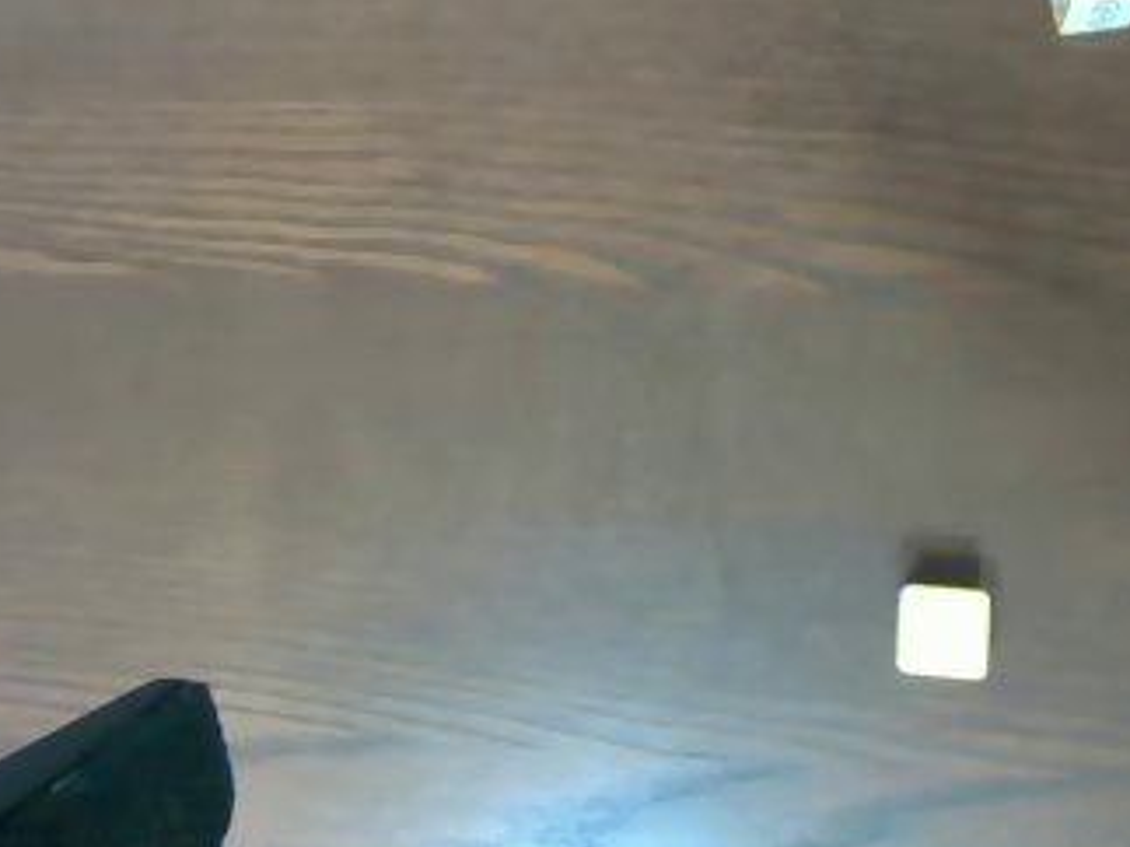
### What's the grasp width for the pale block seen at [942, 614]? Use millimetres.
Roughly 31 mm

